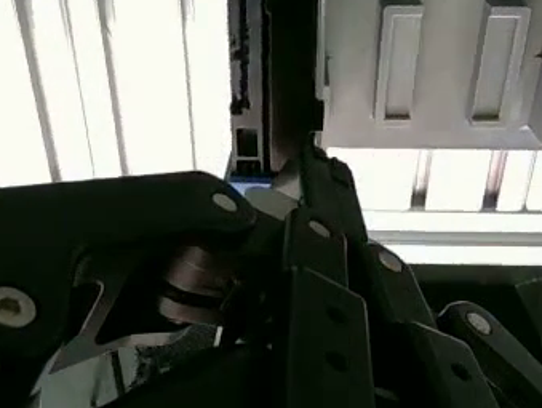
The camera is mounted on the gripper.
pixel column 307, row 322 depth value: 8.7 centimeters
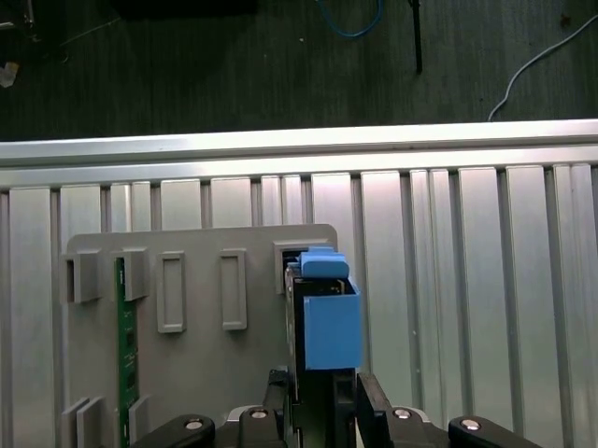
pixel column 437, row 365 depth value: 28.9 centimeters
